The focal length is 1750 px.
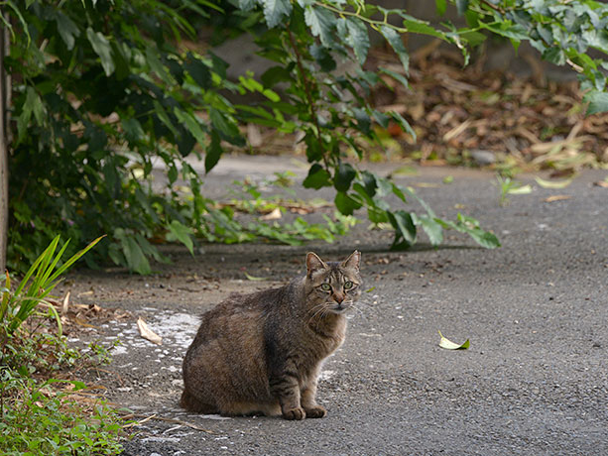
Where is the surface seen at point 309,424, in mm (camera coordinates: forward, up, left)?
(6797, -764, -23)

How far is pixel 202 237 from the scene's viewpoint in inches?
533

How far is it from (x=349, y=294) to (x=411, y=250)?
546 centimetres

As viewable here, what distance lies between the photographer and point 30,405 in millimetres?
6254

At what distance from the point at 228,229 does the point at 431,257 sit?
178 centimetres

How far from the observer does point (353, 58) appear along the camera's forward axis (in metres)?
11.6

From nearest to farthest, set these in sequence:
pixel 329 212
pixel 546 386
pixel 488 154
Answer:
pixel 546 386 < pixel 329 212 < pixel 488 154

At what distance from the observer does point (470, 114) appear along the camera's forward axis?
24.1 metres

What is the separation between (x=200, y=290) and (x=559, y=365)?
10.5ft

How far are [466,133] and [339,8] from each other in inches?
562

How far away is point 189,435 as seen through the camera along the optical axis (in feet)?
21.1

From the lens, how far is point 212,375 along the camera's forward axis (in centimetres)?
708

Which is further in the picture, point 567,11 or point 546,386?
point 567,11

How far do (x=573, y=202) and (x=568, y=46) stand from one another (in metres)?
5.88

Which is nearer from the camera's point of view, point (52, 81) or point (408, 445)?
point (408, 445)

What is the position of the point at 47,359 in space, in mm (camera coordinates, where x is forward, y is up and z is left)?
(7722, -580, 1133)

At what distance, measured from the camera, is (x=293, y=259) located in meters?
12.2

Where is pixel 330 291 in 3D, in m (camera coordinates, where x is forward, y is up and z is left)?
(7.21, -0.26, -0.11)

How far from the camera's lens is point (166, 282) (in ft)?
36.3

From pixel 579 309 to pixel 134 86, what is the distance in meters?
3.95

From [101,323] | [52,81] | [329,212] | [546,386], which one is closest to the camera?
[546,386]

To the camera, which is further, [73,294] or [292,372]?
[73,294]

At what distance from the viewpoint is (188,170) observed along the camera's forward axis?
1146 cm
